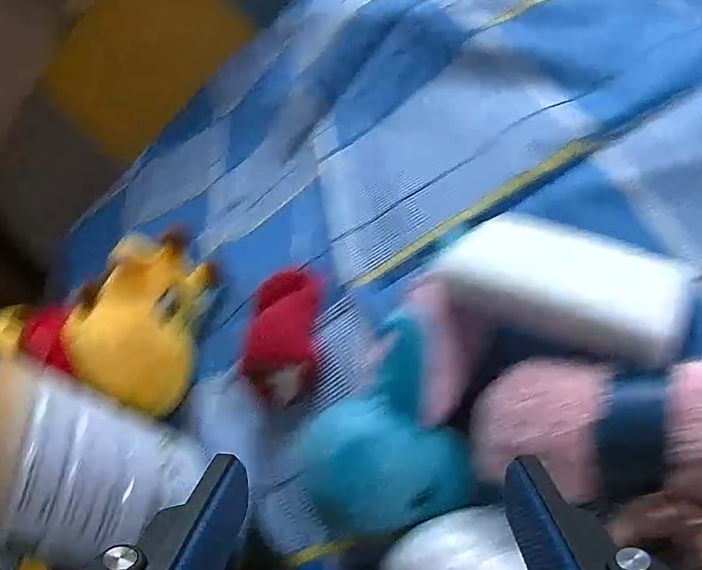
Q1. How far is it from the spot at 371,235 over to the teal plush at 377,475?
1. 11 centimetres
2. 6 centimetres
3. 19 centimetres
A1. 3

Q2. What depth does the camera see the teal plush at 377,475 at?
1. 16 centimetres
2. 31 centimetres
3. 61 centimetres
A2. 1

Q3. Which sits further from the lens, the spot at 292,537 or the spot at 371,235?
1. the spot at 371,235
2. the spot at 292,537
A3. 1

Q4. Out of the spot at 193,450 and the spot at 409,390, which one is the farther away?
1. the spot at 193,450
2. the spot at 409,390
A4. 1

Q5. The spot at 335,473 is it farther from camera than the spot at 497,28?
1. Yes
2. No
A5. 2

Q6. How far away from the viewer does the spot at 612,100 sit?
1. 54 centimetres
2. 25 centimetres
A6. 2

